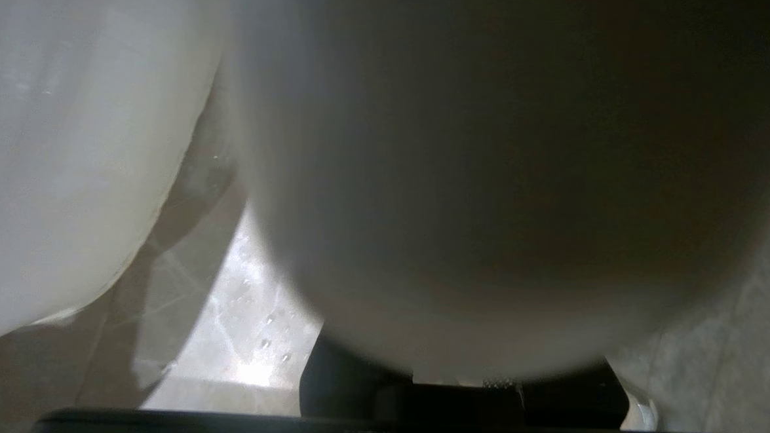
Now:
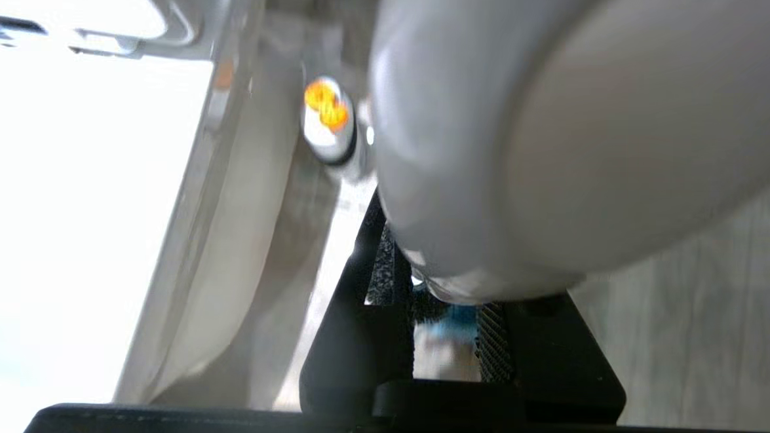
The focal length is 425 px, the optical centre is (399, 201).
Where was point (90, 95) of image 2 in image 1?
out of view
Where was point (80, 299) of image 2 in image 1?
out of view
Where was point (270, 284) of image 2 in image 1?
[170, 210]
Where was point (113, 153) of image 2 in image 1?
out of view
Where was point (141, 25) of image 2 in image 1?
out of view
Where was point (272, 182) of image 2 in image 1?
[182, 58]
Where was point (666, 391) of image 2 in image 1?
[688, 422]
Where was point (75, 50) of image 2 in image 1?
out of view
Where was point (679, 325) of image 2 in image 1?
[719, 339]
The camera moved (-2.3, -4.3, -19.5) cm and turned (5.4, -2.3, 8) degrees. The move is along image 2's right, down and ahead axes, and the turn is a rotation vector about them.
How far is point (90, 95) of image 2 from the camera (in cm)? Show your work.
In image 1: out of view, so can't triangulate
Estimated depth: about 26.6 cm
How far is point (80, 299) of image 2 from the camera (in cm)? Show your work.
In image 1: out of view, so can't triangulate
Estimated depth: about 26.0 cm
